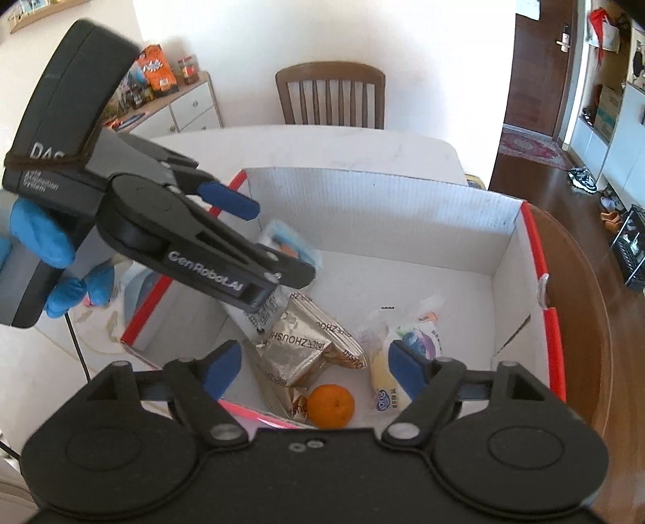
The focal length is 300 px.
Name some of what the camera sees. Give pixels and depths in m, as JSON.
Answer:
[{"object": "blueberry-print bread bag", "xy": [427, 339], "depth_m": 0.215}, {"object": "gold foil snack pack", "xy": [298, 347], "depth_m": 0.230}, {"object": "wooden chair", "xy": [331, 95], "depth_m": 1.063}]

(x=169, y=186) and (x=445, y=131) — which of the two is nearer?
(x=169, y=186)

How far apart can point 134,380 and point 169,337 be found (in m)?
0.16

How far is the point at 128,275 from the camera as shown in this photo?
1.213ft

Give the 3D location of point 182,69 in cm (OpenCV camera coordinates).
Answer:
(-61.0, -93.5, 102.1)

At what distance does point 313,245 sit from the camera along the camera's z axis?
34.9cm

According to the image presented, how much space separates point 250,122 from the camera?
129.0 centimetres

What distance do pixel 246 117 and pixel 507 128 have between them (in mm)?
2324

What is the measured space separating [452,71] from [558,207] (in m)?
1.29

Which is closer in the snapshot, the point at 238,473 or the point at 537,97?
the point at 238,473

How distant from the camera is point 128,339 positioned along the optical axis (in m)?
0.18

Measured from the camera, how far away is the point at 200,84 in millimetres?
1085

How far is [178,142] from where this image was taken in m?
0.65

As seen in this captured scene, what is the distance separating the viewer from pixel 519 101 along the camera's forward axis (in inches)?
75.37

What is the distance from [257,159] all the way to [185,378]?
0.51 metres

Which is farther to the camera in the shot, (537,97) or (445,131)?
(537,97)

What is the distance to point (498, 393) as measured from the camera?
0.211ft

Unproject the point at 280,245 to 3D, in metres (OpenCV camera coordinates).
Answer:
(-0.025, -0.021, 0.210)
